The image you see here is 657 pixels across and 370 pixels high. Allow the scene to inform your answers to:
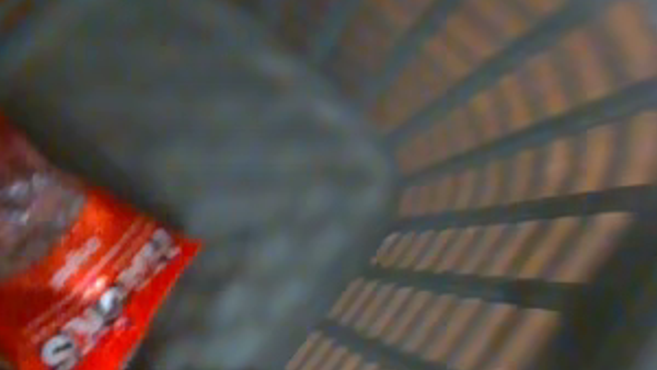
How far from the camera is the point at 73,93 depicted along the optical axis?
0.389 m

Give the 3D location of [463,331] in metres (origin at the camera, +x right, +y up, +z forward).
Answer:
(0.044, -0.048, 0.238)

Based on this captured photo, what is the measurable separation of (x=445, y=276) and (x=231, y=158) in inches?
6.32

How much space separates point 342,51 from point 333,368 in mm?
156

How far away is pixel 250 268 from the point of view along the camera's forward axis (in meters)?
0.394

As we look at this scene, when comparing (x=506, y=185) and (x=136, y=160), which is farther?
(x=136, y=160)

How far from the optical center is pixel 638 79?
8.41 inches

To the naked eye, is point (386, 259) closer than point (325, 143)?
Yes

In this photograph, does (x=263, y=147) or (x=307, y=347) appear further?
(x=263, y=147)

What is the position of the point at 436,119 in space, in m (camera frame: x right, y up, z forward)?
(0.052, 0.032, 0.345)

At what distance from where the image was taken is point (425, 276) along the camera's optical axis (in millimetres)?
307

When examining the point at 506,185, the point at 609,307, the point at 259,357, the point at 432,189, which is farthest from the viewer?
the point at 259,357

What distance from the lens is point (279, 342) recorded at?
391mm

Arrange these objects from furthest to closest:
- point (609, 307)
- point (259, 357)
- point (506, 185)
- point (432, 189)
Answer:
1. point (259, 357)
2. point (432, 189)
3. point (506, 185)
4. point (609, 307)

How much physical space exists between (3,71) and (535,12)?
28.4 cm

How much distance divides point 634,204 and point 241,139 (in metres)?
0.243

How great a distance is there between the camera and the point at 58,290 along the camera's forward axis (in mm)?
346

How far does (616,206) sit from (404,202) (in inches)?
7.56

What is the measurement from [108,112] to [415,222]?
0.585ft

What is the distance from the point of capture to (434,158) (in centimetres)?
36.2

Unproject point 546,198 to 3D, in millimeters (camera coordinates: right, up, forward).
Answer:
(76, -4, 251)

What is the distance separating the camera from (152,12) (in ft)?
1.305

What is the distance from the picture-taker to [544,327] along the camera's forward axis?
0.650 feet
